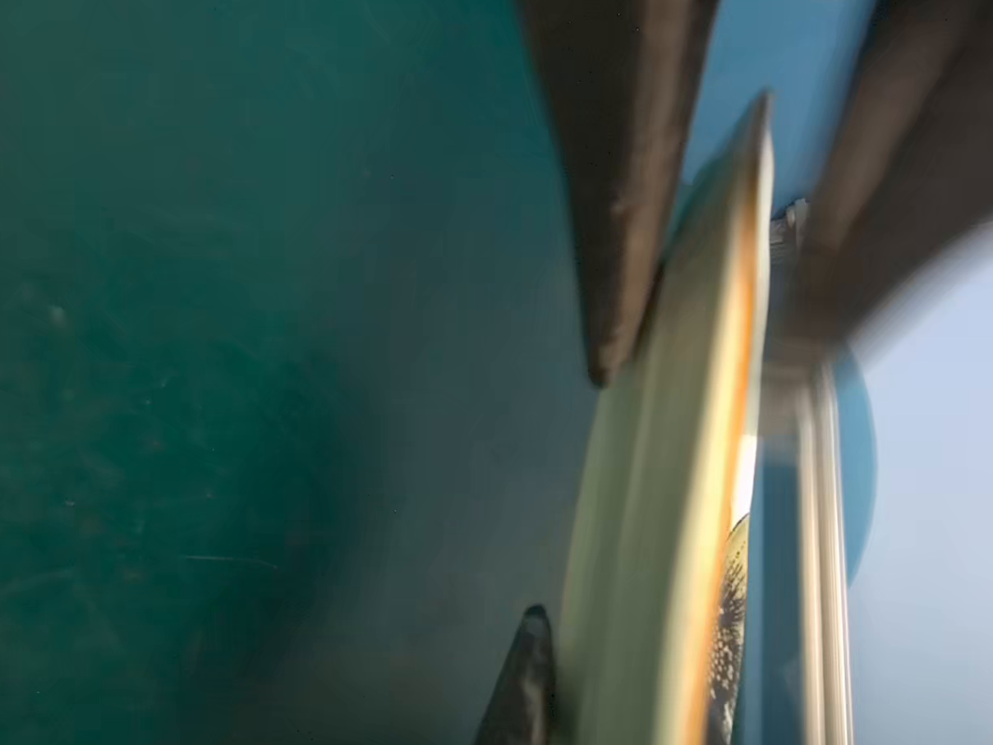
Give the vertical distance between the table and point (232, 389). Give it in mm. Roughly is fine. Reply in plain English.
It's 0 millimeters up.
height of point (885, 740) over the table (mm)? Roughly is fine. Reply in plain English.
It's 108 millimeters up.
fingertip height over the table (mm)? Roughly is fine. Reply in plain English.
I'd estimate 145 millimeters.
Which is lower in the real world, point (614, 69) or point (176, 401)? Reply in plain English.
It's point (176, 401).
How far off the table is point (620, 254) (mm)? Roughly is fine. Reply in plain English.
It's 169 millimeters up.
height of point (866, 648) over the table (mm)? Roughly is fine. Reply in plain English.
Its height is 98 millimeters.
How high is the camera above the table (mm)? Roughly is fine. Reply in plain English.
It's 207 millimeters up.
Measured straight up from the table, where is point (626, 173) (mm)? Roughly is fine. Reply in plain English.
It's 175 millimeters up.
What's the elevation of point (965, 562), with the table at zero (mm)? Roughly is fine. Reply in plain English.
It's 175 millimeters up.
